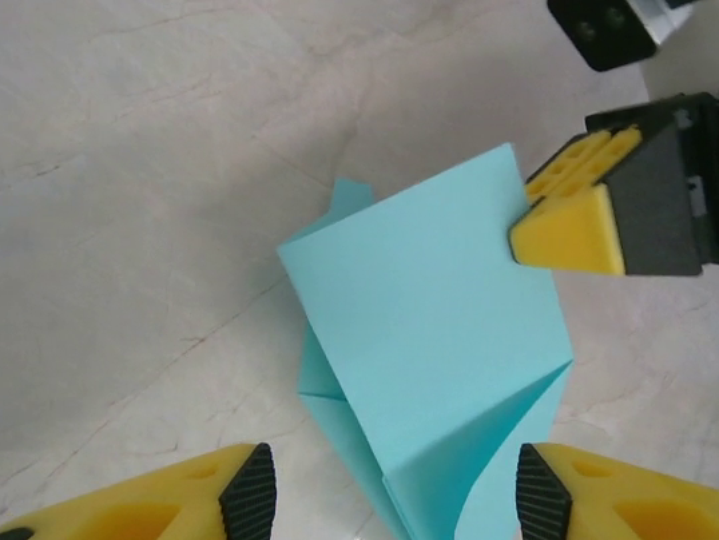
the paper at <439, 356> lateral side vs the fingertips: Right.
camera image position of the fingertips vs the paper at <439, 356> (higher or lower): Lower.
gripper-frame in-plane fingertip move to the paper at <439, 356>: Right 0.018 metres, down 0.043 metres.
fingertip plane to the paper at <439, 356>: 0.096 metres.
